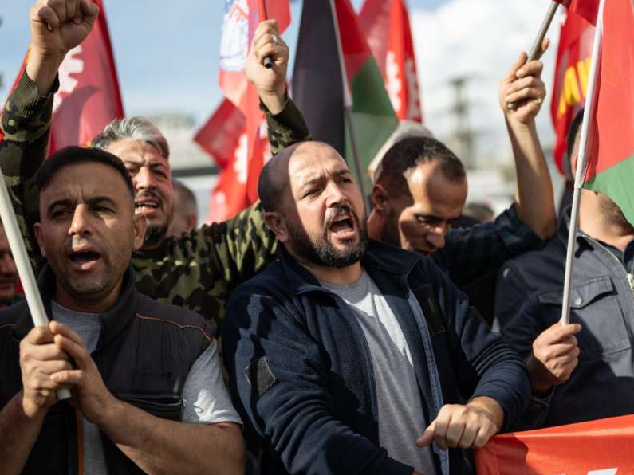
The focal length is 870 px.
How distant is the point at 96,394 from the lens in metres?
2.10

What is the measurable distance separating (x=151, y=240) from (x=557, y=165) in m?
2.48

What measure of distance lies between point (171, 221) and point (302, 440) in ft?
5.20

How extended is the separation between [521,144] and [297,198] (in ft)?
3.41

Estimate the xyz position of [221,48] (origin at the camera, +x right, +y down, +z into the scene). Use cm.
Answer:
(-52, -102, 476)

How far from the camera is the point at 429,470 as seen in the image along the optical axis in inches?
99.8

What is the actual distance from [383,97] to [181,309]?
234cm

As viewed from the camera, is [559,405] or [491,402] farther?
[559,405]

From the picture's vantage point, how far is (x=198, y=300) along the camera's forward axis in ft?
11.0

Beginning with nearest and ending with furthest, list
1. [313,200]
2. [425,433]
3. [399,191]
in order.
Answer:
[425,433] < [313,200] < [399,191]

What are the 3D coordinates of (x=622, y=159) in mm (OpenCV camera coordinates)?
(962, -245, 2717)

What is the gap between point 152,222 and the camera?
354 centimetres

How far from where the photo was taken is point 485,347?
2735mm

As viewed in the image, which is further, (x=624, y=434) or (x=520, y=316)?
(x=520, y=316)

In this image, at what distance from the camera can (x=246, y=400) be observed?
251cm

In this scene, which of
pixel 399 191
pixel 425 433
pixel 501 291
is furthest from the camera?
pixel 399 191

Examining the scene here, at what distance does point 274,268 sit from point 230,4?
2.37 meters

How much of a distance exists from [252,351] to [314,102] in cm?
210

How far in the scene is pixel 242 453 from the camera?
242 centimetres

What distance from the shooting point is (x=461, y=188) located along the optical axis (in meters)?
3.97

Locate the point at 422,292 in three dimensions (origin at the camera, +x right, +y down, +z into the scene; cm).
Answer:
(34, 18, 278)

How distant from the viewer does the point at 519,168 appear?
3.53 meters

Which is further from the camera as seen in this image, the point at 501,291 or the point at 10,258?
the point at 10,258
